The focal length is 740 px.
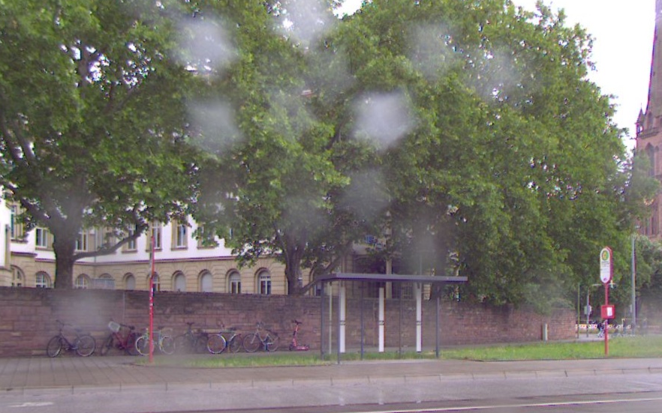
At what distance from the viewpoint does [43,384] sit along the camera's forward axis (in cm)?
1530

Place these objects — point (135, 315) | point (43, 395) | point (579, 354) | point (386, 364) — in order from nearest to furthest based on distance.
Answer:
point (43, 395) < point (386, 364) < point (579, 354) < point (135, 315)

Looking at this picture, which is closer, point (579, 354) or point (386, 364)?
point (386, 364)

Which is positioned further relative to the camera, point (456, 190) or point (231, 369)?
point (456, 190)

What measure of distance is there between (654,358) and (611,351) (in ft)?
8.77

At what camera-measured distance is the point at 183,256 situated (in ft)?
201

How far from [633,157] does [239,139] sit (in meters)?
35.0

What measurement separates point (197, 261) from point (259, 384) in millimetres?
44677

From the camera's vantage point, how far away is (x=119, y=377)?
52.9 feet

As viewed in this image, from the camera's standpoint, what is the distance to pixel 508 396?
1422cm

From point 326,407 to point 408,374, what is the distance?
646cm

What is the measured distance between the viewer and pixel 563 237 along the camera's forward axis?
47.0 m

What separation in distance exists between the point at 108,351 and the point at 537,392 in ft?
47.3

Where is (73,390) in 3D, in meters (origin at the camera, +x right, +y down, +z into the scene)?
(-5.52, 3.76, 15.42)

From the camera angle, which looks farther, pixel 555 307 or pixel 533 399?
pixel 555 307

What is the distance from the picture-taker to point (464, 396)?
14.3m

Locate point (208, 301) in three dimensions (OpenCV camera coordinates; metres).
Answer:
(-4.78, 3.54, 28.22)

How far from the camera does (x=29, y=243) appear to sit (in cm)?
5713

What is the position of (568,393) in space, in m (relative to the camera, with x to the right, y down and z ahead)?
(4.77, 3.64, 14.64)

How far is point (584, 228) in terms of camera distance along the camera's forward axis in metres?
45.3

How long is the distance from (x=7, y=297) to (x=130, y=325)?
4.33 metres

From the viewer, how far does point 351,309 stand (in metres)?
33.9

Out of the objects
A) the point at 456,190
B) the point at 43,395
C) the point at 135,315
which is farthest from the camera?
the point at 456,190
